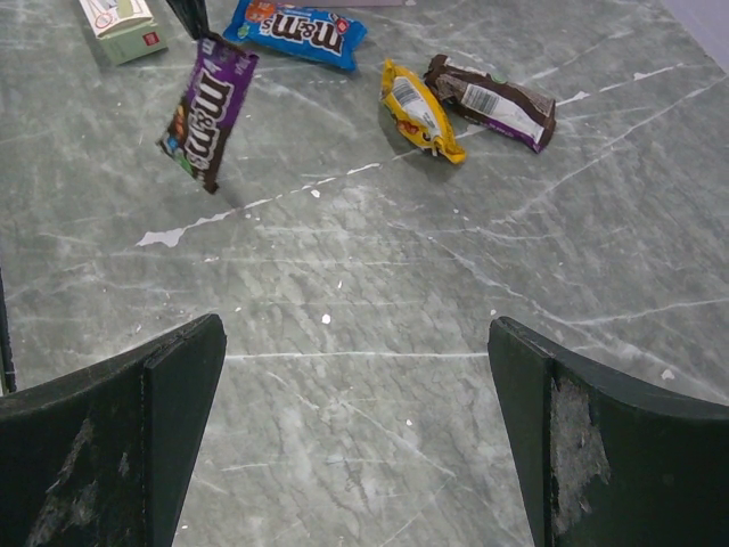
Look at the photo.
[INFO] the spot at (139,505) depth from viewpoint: 9.3 centimetres.
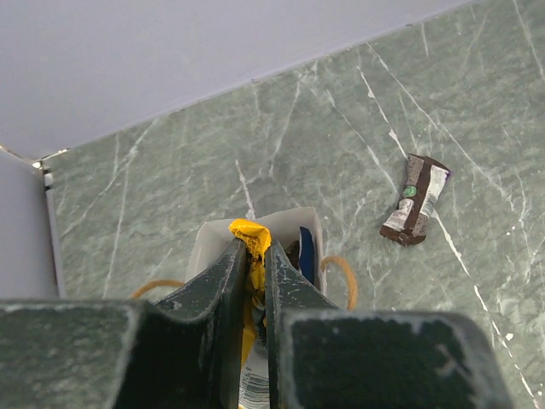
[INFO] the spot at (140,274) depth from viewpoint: 44.9 centimetres.
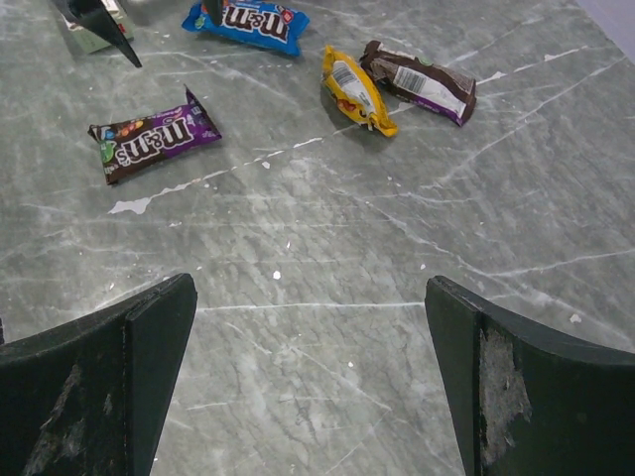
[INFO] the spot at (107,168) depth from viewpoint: 36.0 centimetres.
